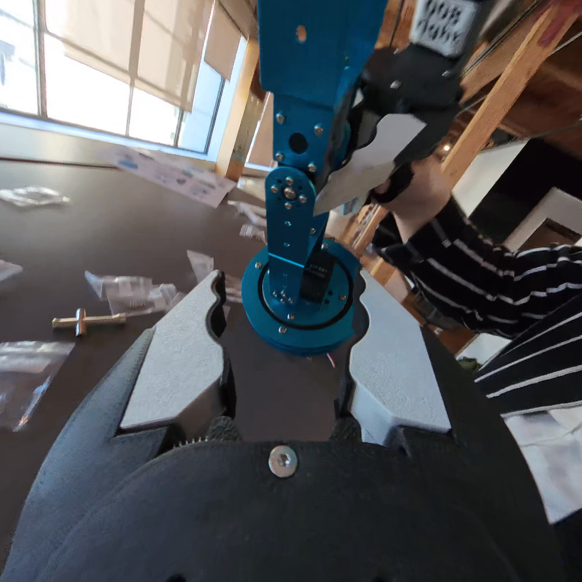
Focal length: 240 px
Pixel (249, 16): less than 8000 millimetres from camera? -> Yes
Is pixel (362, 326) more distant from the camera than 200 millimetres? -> No
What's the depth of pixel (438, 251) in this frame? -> 297 millimetres
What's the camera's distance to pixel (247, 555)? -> 39 millimetres
